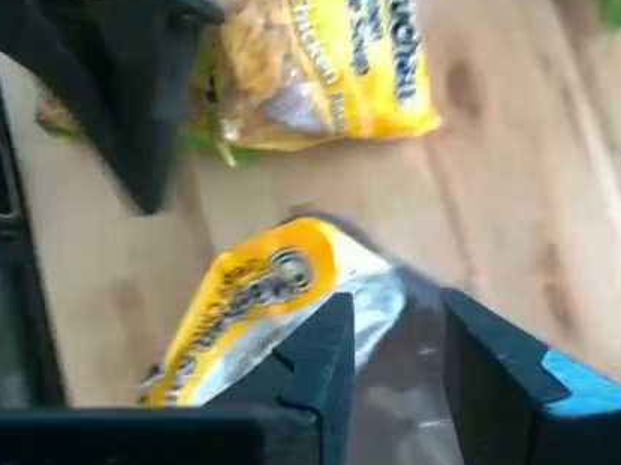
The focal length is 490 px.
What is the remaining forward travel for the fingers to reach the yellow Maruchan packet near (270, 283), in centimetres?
4.9
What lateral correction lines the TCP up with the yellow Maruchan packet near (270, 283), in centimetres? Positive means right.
-3.8
